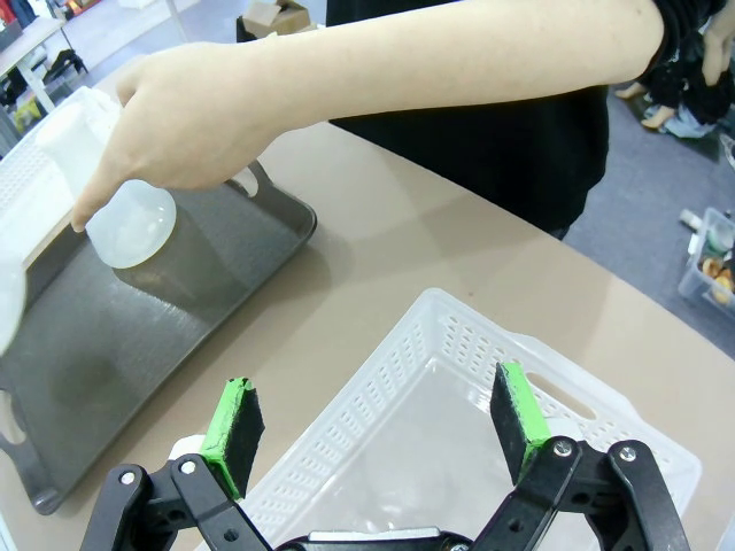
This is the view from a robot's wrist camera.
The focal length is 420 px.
How far off is the flask near (129,217) from the tray near (160,309)?
The direct distance between the tray near (160,309) and the flask near (129,217) works out to 10.0cm.
Tell me if the tray near (160,309) is nearer to the camera than 20cm. Reply YES or NO.
NO
how far away is the flask near (129,217) from the camera in this shot
The camera's distance to the flask near (129,217) comes out to 37.2cm.
i need the depth for point (450,231)
Seen from the camera, point (450,231) lies at a depth of 39.2cm.
Farther one, point (41,268) or point (620,235)?
As for point (41,268) and point (620,235), the farther away is point (620,235).
Measure how far point (620,235) and point (306,388) are from each other.
Point (620,235) and point (306,388) are 147.4cm apart.
